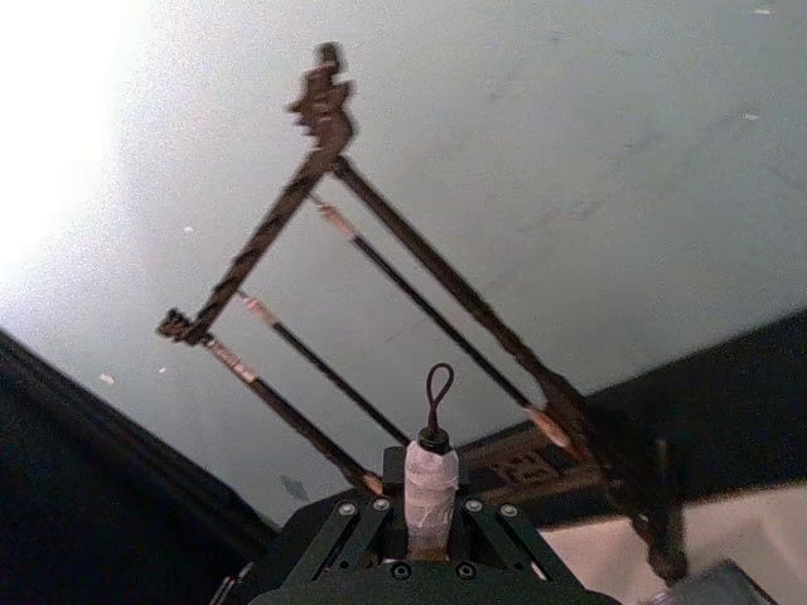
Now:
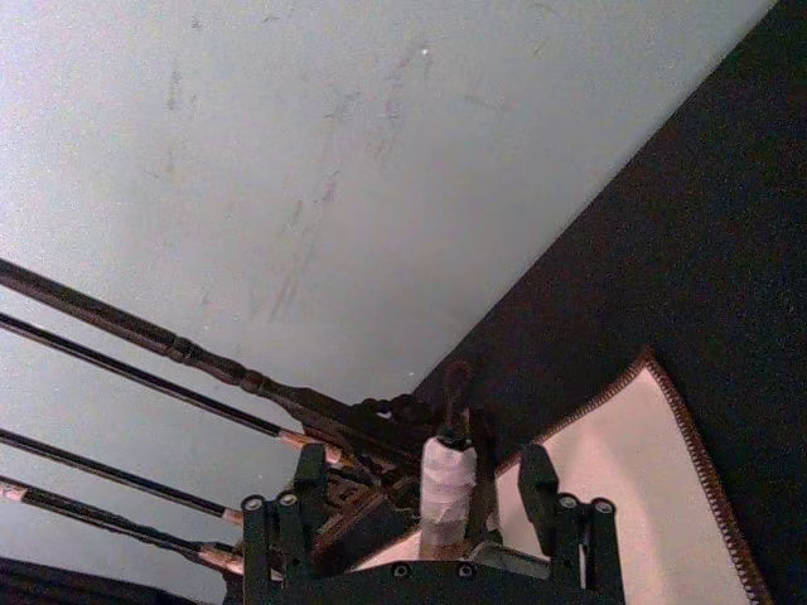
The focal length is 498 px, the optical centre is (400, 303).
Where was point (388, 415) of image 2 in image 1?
[612, 422]
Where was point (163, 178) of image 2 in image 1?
[448, 154]
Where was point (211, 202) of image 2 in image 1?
[478, 186]
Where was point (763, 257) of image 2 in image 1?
out of view
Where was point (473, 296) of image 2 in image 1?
[673, 339]
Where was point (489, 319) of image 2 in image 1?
[683, 365]
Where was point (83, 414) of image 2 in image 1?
[260, 324]
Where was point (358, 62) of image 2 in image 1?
[681, 109]
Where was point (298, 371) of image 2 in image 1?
hidden
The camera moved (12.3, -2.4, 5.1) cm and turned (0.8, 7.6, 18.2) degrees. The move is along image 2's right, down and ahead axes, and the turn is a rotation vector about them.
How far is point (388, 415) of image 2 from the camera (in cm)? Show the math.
Same point in image 1: (612, 422)
Lens distortion: small
Corrected for the turn = (612, 422) rotated by (-0.8, -7.6, -18.2) degrees = (565, 364)
Disparity in x = 565 - 388 = 177 px
Pixels from centre = 565 - 400 = 165 px
Depth = (focal length * move right - pixels from centre * move ahead) / disparity = (498 * 12.3 - 165 * 5.1) / 177 = (6125.4 - 841.5) / 177 = 5283.9 / 177 = 29.9 cm
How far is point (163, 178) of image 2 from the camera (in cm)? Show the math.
Same point in image 1: (448, 154)
Lens distortion: small
Corrected for the turn = (448, 154) rotated by (-0.8, -7.6, -18.2) degrees = (335, 164)
Disparity in x = 335 - 163 = 172 px
Pixels from centre = 335 - 400 = -65 px
Depth = (focal length * move right - pixels from centre * move ahead) / disparity = (498 * 12.3 - (-65) * 5.1) / 172 = (6125.4 - (-331.5)) / 172 = 6456.9 / 172 = 37.5 cm
